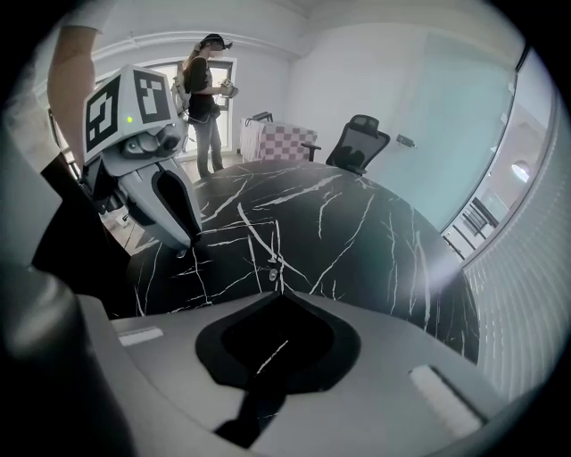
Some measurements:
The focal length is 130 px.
the spot at 262,280 distance to camera (mm) ... 153
the spot at 343,274 depth value (mm) ... 175
camera range to the spot at 195,185 (mm) ... 277
farther object (the spot at 263,249 | the spot at 387,159) ... spot at 387,159
